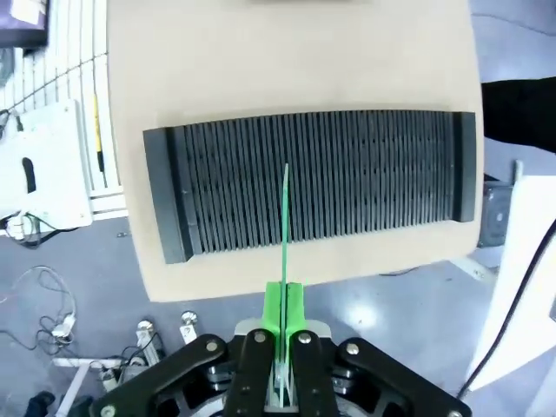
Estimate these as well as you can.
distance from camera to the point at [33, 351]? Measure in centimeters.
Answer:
141.7
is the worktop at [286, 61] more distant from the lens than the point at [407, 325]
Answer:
Nope
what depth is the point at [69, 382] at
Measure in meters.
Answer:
1.501
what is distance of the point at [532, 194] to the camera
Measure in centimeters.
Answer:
51.9
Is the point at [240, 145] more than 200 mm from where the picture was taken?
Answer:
Yep
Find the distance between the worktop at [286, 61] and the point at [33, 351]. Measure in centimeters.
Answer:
218.2
